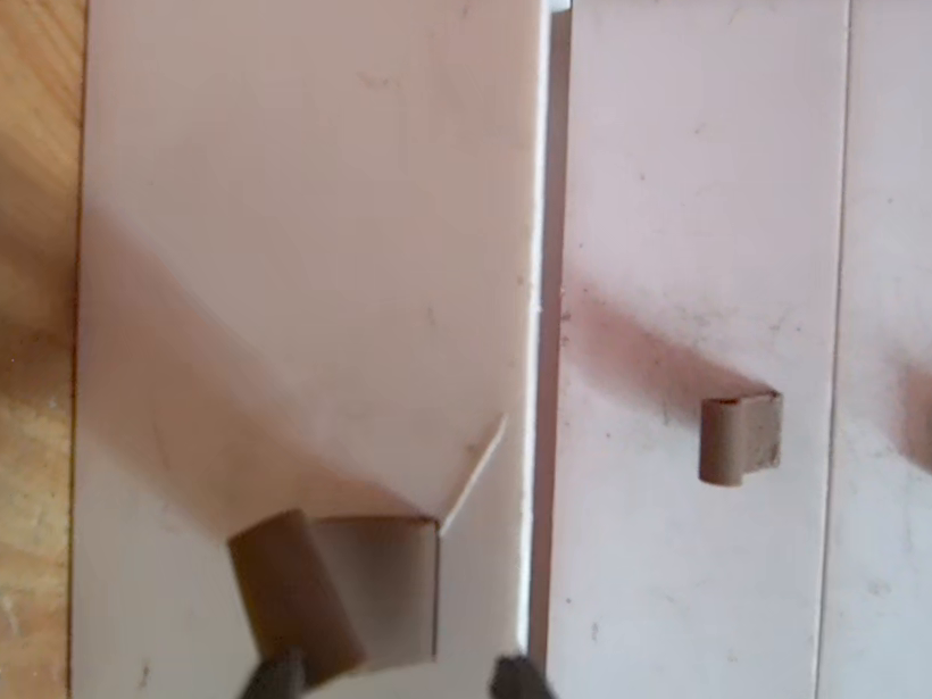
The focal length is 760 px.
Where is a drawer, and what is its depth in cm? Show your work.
Position in the image: (704, 169)
Opposite edges: (557, 399), (828, 411)
Apparent span = √((828 - 557)² + (411 - 399)²) = 271 px
Physical span ≈ 7.6 cm
Distance = focal length · physical span / apparent span = 760 · 7.6 / 271 = 21.3 cm
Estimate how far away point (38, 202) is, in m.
0.12
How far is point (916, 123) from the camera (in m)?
0.21
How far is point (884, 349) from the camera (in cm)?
21.4
